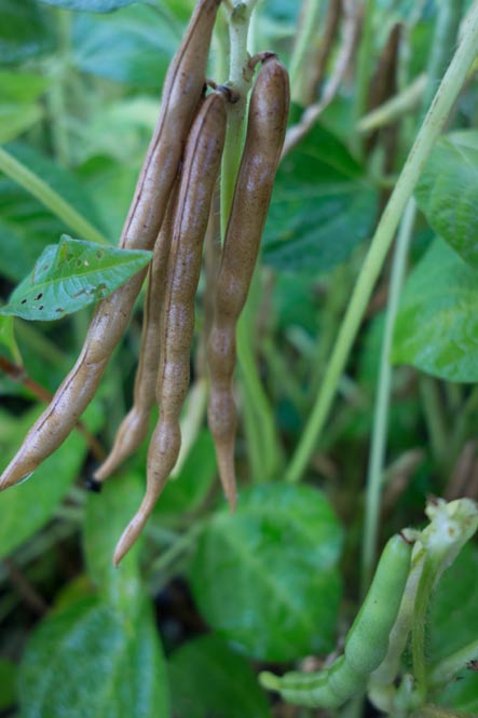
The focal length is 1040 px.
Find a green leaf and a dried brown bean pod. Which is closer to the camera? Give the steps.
Green leaf: pixel (271, 572), depth ≈ 31.5 cm
Dried brown bean pod: pixel (181, 302), depth ≈ 22.4 cm
Comparison: 22.4 < 31.5
Closer: dried brown bean pod
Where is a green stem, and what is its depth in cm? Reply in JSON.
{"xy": [384, 401], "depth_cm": 31.2}
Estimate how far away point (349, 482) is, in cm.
39.7
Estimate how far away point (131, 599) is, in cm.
31.6
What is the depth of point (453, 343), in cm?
26.2
